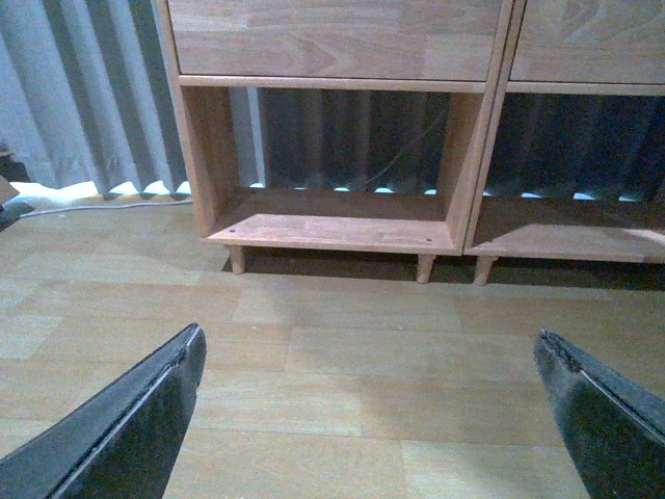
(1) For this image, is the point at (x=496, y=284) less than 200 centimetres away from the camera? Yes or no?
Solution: yes
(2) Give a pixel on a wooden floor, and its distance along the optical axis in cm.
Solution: (x=333, y=395), 75 centimetres
